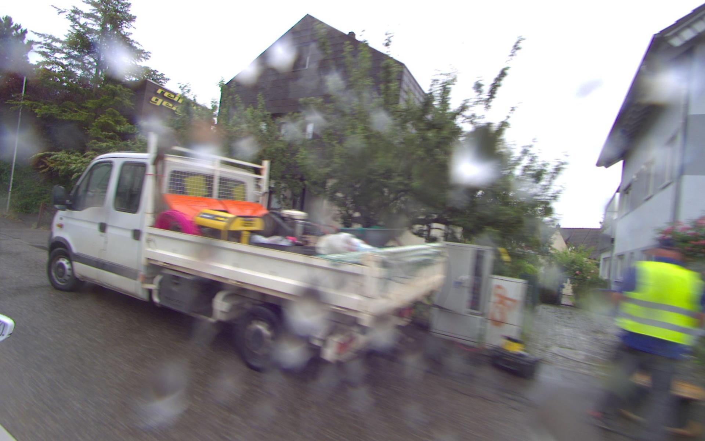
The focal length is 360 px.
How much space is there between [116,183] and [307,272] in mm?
3359

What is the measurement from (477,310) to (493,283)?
504mm

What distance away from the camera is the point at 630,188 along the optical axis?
15.4 metres

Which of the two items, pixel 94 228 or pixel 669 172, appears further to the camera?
pixel 669 172

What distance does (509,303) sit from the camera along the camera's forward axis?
210 inches

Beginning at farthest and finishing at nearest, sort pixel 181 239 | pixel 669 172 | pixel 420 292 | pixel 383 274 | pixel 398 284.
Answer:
1. pixel 669 172
2. pixel 181 239
3. pixel 420 292
4. pixel 398 284
5. pixel 383 274

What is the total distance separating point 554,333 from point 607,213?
1569 centimetres

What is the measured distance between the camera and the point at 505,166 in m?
5.87

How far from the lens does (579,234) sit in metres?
67.6

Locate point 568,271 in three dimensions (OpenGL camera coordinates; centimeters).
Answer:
(1324, -244, -2240)

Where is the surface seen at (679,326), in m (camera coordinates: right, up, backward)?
(2.54, -0.72, -2.83)

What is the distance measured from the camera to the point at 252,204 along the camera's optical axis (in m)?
5.82

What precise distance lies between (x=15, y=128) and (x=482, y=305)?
80.9ft

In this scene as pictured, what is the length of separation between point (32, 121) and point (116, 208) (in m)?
18.7

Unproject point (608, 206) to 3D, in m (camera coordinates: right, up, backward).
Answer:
(14.21, 1.30, -20.27)

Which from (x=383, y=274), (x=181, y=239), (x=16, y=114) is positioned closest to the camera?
(x=383, y=274)

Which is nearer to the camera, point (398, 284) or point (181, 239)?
point (398, 284)

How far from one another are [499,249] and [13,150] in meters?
24.1

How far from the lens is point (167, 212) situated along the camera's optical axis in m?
4.39

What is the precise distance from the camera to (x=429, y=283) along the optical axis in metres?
4.05

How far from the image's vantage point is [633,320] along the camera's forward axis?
303cm

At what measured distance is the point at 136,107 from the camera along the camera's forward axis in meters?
19.3

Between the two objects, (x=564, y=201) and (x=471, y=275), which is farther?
(x=564, y=201)
